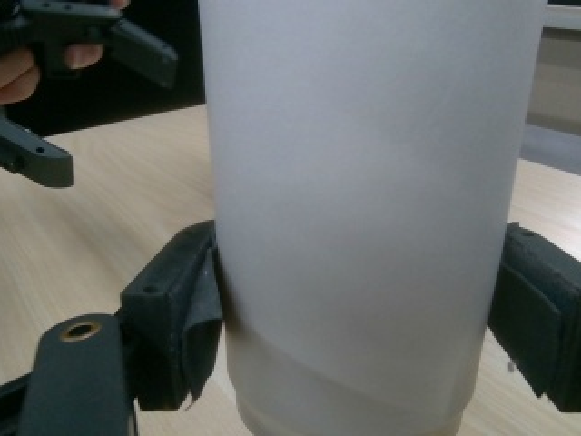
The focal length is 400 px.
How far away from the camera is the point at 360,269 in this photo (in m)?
0.062

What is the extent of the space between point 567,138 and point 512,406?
4.593 ft

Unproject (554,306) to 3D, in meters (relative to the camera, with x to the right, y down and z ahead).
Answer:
(0.047, 0.016, 0.067)

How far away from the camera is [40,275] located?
267 mm

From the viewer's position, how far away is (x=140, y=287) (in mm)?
66

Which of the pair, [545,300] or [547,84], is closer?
[545,300]

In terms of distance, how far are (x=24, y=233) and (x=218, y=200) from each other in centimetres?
30.2

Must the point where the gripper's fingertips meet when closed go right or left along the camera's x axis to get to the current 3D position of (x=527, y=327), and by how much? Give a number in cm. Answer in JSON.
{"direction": "right", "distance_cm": 3.0}

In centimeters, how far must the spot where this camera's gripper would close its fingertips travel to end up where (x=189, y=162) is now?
33.8

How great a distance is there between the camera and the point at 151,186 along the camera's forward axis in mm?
375

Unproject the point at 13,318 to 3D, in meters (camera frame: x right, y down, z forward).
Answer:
(-0.157, 0.057, 0.234)

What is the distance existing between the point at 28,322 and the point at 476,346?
0.242 m

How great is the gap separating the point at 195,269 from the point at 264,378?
2.5cm

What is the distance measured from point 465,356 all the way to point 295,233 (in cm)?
4.3

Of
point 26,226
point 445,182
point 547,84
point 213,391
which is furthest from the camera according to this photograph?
point 547,84

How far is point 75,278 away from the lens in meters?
0.262

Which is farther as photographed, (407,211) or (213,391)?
(213,391)

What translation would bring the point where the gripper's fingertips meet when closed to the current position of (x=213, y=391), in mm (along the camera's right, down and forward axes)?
(-52, 75, 77)

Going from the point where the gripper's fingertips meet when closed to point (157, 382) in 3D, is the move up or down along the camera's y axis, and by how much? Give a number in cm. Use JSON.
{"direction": "down", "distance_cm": 2.1}

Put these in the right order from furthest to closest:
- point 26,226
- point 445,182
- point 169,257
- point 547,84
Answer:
point 547,84, point 26,226, point 169,257, point 445,182

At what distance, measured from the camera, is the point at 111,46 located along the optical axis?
0.240m

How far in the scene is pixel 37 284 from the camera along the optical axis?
10.21 inches

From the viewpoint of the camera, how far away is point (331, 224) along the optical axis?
0.060m

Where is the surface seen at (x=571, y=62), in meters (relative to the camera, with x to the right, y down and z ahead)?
(0.933, -0.517, 1.247)

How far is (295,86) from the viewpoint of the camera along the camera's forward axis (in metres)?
0.054
